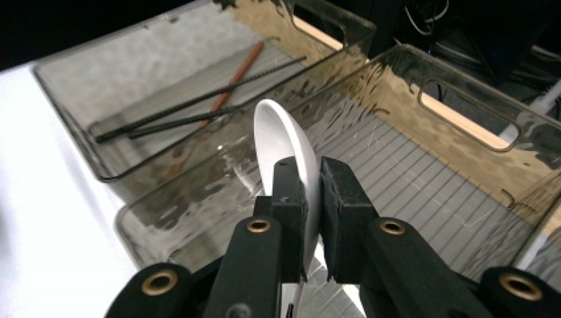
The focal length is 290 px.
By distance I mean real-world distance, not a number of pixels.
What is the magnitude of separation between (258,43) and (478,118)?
0.27 meters

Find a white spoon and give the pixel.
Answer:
(281, 142)

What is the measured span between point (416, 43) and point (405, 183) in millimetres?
1386

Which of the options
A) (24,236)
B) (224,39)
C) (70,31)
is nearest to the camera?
(24,236)

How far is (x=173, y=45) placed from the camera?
0.31 metres

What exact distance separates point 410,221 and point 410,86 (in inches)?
4.84

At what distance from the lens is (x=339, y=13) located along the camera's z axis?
0.29 metres

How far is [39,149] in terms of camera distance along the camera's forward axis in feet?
0.92

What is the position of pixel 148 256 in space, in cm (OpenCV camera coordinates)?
(-7.5, 5.5, 16.3)

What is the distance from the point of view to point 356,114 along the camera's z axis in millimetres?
282

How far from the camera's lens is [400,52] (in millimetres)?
249

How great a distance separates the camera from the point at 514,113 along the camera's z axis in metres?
0.21

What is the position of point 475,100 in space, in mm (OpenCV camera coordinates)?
(156, -47, 228)

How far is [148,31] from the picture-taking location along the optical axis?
27.9 cm

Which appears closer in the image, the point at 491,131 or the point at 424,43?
the point at 491,131

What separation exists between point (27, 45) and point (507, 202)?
609 millimetres

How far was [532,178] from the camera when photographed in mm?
221

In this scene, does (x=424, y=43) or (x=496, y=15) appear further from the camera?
(x=424, y=43)
